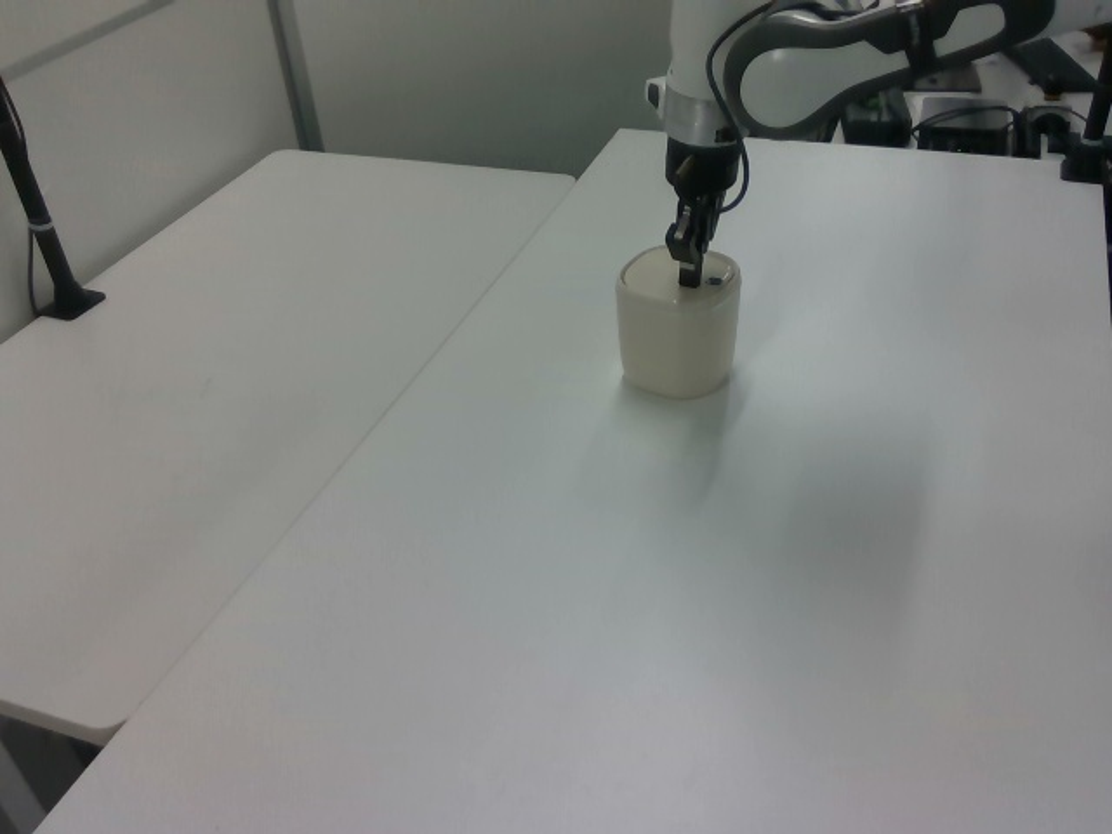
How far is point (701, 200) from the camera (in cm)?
108.3
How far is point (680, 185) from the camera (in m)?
1.074
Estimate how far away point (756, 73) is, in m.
0.880
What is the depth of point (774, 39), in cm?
87.2
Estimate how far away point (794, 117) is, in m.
0.890
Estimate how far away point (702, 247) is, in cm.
114.2
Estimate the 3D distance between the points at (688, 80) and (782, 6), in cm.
11.1
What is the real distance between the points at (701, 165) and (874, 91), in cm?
21.8
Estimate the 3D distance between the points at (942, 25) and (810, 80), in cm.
10.6
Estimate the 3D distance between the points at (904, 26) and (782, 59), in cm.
9.6
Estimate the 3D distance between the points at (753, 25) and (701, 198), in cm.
18.2
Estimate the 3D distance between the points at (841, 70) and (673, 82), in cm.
19.8
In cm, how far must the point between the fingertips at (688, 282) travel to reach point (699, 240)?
6.8
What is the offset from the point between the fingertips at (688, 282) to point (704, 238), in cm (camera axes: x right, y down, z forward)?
0.9, -3.8, -6.1
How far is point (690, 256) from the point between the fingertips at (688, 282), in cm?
7.6
